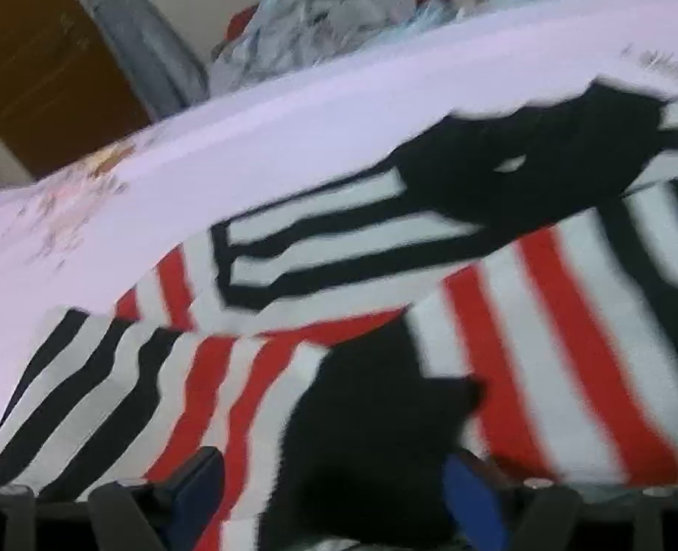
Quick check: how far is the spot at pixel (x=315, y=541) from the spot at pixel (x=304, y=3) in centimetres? Straight line: 125.0 centimeters.
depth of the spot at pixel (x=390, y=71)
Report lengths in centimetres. I'd estimate 41.8 centimeters.
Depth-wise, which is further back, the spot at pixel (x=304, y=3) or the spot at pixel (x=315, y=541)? The spot at pixel (x=304, y=3) is farther.
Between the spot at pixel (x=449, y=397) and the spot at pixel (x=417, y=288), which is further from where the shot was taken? The spot at pixel (x=417, y=288) is the more distant one.
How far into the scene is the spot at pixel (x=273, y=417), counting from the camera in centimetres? Roughly 22.5 centimeters.
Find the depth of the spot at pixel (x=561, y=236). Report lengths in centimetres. Maybe 22.0 centimeters.
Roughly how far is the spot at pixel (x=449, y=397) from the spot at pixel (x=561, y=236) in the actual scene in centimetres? Somewhere around 8.7 centimeters.
